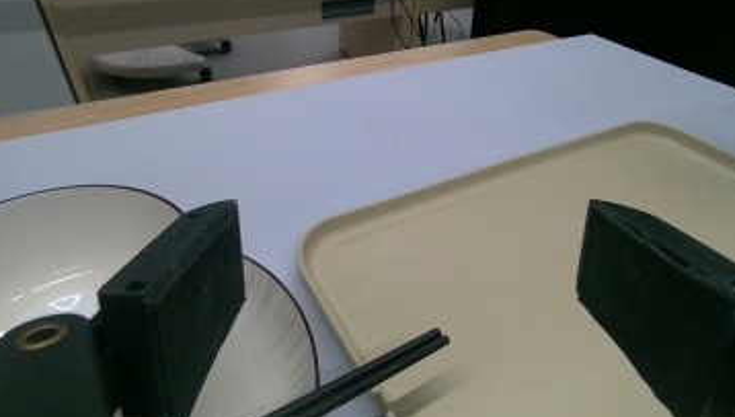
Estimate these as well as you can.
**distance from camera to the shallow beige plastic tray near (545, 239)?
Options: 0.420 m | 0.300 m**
0.300 m

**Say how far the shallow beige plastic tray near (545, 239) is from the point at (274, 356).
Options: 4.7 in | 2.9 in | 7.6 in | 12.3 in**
7.6 in

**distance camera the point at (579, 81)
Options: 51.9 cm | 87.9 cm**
51.9 cm

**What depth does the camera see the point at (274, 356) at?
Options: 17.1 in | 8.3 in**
8.3 in

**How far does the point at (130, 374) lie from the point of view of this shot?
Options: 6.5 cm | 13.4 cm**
6.5 cm

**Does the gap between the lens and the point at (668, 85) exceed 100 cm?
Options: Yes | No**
No

